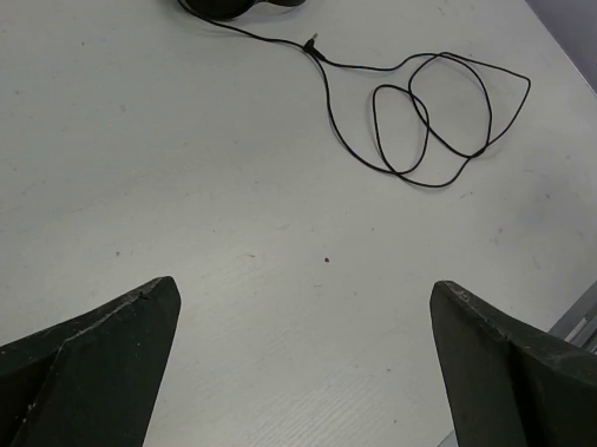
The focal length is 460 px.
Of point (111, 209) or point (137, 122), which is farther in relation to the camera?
point (137, 122)

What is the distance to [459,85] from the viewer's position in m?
0.531

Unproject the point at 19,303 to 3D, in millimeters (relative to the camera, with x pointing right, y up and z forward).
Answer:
(-170, -49, 286)

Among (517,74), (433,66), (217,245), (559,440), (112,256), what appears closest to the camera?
(559,440)

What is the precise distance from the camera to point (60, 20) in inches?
14.70

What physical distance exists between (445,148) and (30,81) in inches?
14.75

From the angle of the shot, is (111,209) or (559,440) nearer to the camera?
(559,440)

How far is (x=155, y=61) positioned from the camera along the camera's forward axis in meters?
0.391

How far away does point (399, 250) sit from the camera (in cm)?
40.7

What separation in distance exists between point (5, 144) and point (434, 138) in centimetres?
37.8

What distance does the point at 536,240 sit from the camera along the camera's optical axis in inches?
18.85

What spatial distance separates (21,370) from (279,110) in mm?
365

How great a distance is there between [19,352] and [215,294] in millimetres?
245

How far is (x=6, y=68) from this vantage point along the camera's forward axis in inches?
13.47

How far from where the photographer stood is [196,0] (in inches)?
15.72

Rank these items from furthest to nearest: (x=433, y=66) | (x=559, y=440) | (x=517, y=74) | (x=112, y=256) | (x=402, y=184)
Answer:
(x=517, y=74), (x=433, y=66), (x=402, y=184), (x=112, y=256), (x=559, y=440)

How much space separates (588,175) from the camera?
0.560m

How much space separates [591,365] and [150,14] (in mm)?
428

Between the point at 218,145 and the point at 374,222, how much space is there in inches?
5.85

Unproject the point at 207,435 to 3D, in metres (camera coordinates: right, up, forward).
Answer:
(-0.059, -0.136, 0.295)

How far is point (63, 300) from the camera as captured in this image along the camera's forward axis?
0.971 ft

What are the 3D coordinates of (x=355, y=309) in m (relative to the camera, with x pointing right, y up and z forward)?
(0.046, -0.069, 0.369)

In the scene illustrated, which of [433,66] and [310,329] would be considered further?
[433,66]
